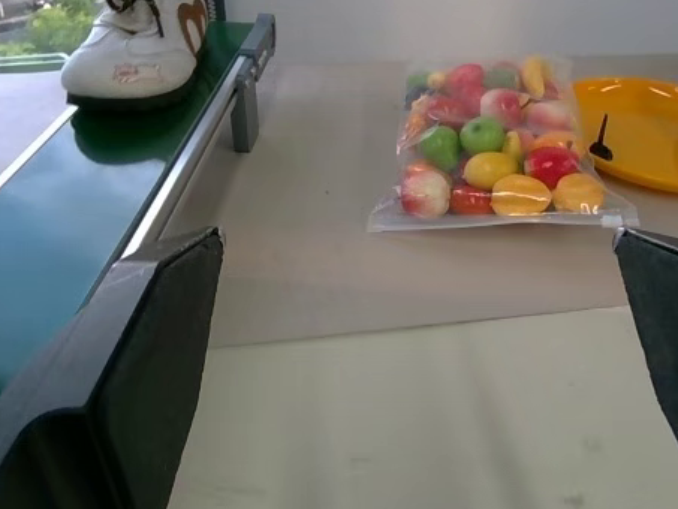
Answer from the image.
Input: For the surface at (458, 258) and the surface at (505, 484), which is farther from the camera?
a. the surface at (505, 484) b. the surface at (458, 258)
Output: b
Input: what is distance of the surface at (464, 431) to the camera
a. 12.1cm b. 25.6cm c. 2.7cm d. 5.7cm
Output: b
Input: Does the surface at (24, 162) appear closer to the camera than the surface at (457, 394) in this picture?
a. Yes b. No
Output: b
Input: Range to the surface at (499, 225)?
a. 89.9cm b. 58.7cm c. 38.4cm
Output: c
